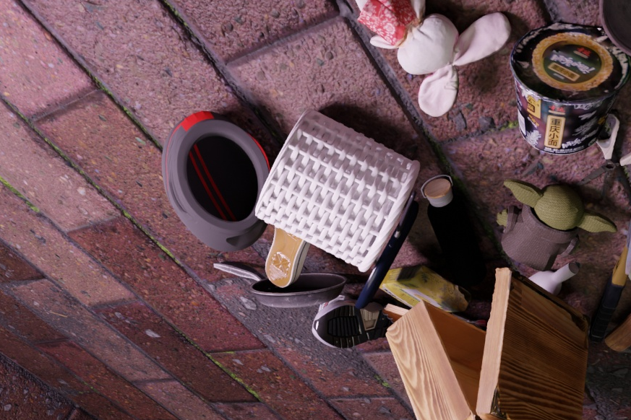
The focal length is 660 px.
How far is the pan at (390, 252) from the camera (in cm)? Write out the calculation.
Edges: (416, 201), (360, 308)
Actual size ≈ 18.4 cm
Apparent size = √((416 − 360)² + (308 − 201)²) = 121 px
Distance = focal length × actual size / apparent size = 660 × 18.4 / 121 = 100.4 cm
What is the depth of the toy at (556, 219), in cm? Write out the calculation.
Edges: (498, 225), (615, 225)
Actual size ≈ 17.9 cm
Apparent size = 615 − 498 = 117 px
Distance = focal length × actual size / apparent size = 660 × 17.9 / 117 = 101.0 cm
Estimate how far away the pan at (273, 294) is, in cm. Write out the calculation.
Edges: (213, 265), (346, 282)
Actual size ≈ 26.9 cm
Apparent size = √((346 − 213)² + (282 − 265)²) = 134 px
Distance = focal length × actual size / apparent size = 660 × 26.9 / 134 = 132.5 cm
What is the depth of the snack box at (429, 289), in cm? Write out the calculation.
Edges: (391, 268), (463, 311)
Actual size ≈ 15.4 cm
Apparent size = √((463 − 391)² + (311 − 268)²) = 84 px
Distance = focal length × actual size / apparent size = 660 × 15.4 / 84 = 121.0 cm
